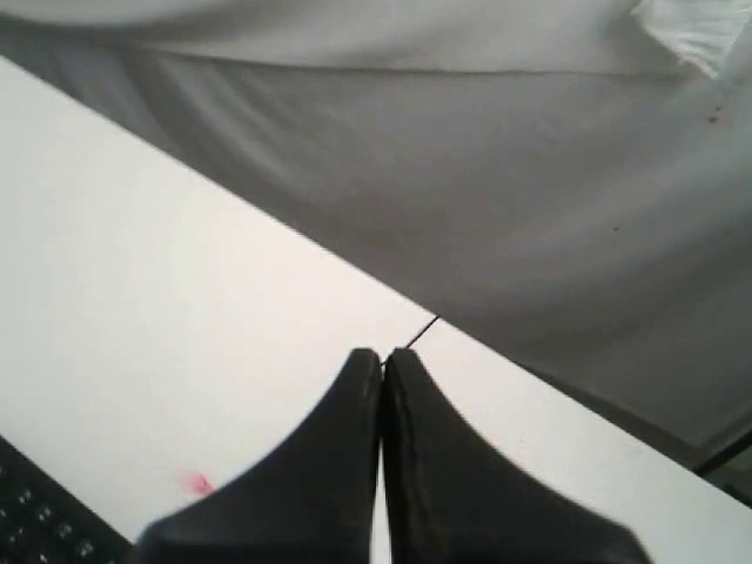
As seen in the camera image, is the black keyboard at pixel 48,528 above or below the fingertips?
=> below
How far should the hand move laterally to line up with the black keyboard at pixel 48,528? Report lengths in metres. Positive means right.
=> -0.216
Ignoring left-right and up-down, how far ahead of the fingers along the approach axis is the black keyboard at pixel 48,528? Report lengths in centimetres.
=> 20.3
